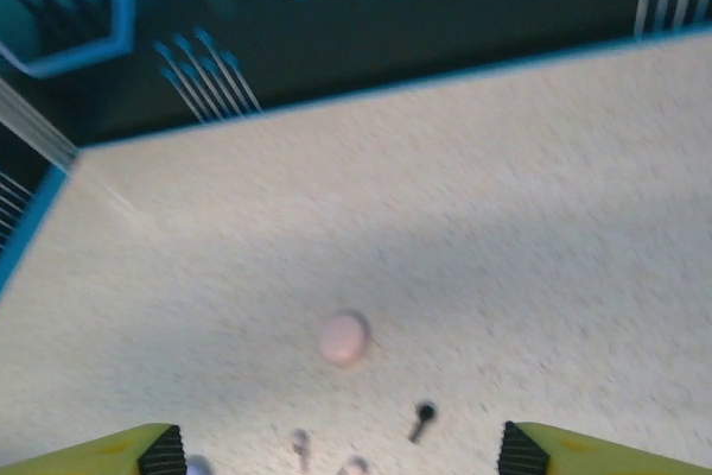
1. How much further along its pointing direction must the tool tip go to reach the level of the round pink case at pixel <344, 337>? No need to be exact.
About 0.29 m
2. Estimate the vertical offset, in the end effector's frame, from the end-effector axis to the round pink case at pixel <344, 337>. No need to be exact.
0.17 m down
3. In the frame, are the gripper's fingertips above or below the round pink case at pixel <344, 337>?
Below
